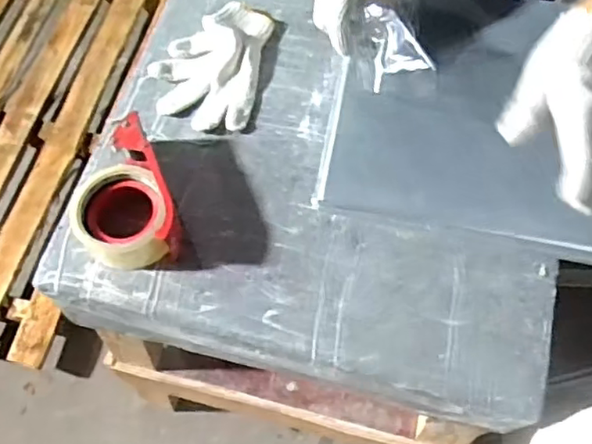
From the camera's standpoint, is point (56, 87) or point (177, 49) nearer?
point (177, 49)

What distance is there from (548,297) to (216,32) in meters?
0.46

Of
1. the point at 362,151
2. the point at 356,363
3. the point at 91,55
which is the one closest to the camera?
the point at 356,363

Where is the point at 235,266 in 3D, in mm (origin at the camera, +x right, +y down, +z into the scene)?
(-58, 43, 610)

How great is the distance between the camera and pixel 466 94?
25.39 inches

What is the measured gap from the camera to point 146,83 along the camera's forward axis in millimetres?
704

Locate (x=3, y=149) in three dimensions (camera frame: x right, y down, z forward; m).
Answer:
(-0.576, -0.142, 1.241)

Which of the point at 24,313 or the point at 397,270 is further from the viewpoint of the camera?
the point at 24,313

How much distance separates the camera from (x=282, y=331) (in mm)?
594

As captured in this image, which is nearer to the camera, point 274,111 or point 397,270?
point 397,270

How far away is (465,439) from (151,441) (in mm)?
574

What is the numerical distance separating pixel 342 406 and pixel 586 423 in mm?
492

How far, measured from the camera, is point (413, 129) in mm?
631

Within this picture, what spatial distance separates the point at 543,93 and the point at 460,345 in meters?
0.24

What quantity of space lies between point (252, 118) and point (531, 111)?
28.7cm

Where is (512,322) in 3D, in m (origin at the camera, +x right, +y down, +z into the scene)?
(0.205, 0.095, 0.592)

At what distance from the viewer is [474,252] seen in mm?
617

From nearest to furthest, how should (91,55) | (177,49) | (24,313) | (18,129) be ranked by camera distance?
(177,49) → (24,313) → (18,129) → (91,55)

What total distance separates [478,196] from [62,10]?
1.15m

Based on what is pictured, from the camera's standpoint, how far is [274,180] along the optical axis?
654 millimetres

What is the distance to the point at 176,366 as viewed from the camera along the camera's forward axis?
87.2 centimetres

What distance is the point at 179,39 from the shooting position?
0.72 metres

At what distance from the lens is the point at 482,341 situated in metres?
0.59
